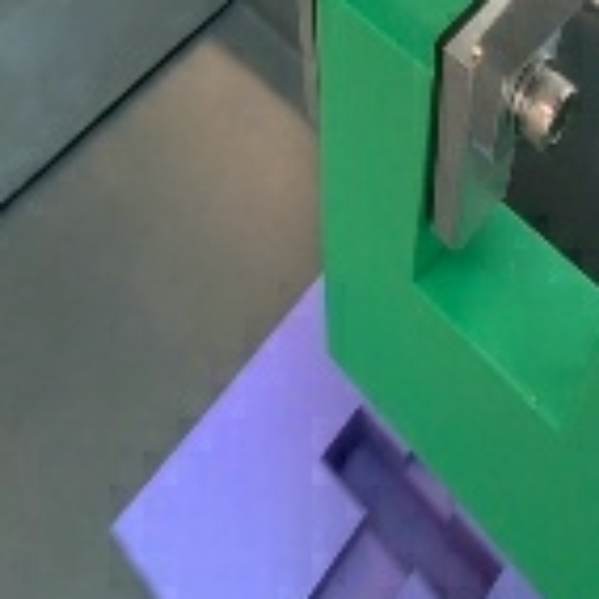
> What distance separates the board at x=263, y=525 from the camera? Roughly is fine.
around 36 centimeters
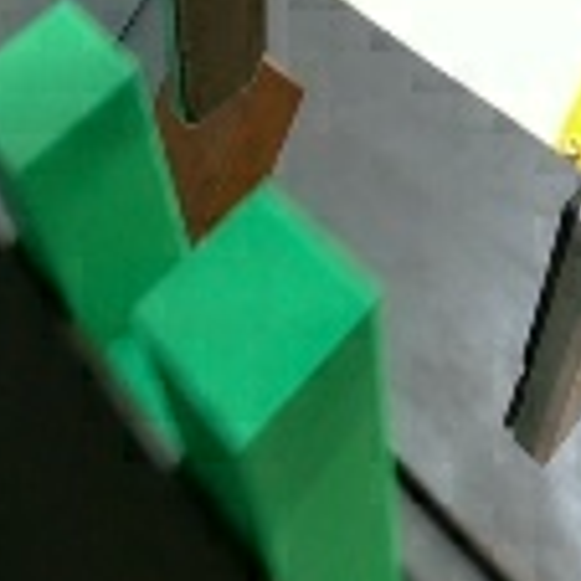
> What distance separates the fixture at x=136, y=573 from the camera? Roughly is fine.
around 16 centimeters
